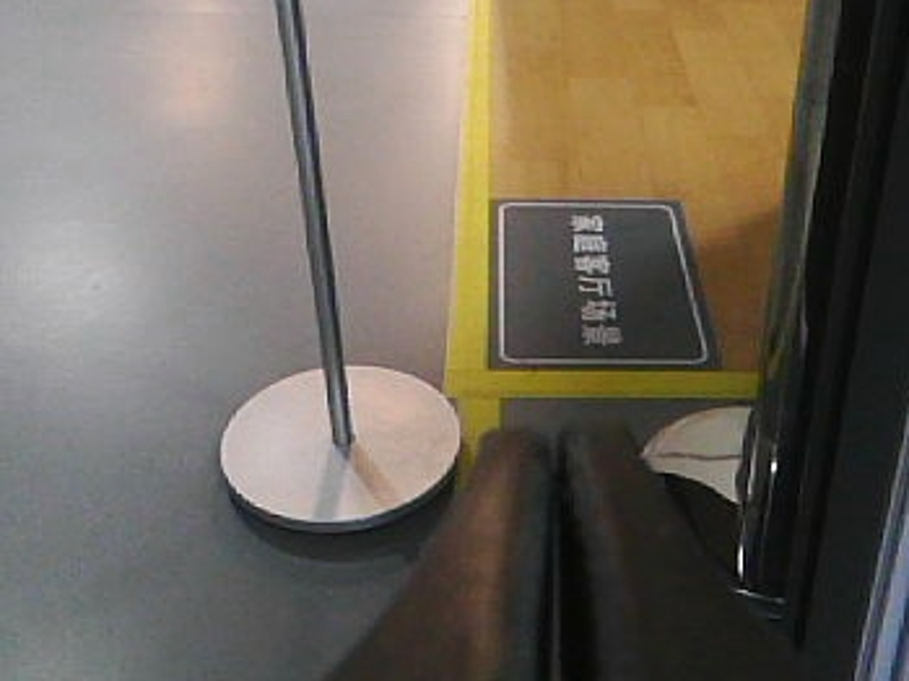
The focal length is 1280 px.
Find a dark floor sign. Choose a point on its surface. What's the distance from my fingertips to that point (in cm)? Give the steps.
Where the fingertips would meet: at (550, 507), depth ~ 12.0 cm
Dark floor sign: at (596, 276), depth ~ 185.5 cm
Forward = object depth - fingertip depth = 185.5 - 12.0 = 173.5 cm
Right of the fingertips ~ 7.0 cm
Down from the fingertips ~ 10.0 cm
Distance = sqrt(forward**2 + right**2 + down**2) = sqrt(173.5**2 + 7.0**2 + 10.0**2) = 173.9 cm
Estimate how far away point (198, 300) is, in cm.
179.1
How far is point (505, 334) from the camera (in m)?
1.73
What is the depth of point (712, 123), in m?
2.31
